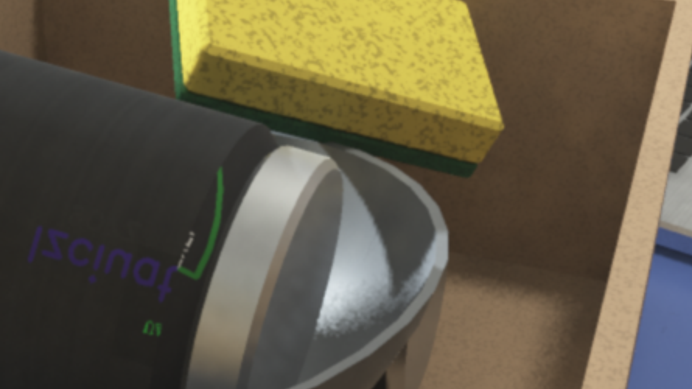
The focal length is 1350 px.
the jar at [84, 249] distance to camera ... 291 mm.
spatial distance the point at [681, 238] to the point at [353, 133] ... 195 mm.
lens-to-sponge at [328, 53] distance ... 405 mm.
Euclidean the point at [549, 262]–the jar at [84, 249] ... 276 mm.
